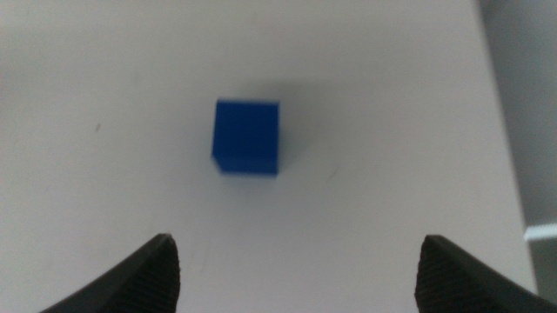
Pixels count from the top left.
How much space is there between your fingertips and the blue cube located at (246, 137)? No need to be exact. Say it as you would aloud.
seven inches
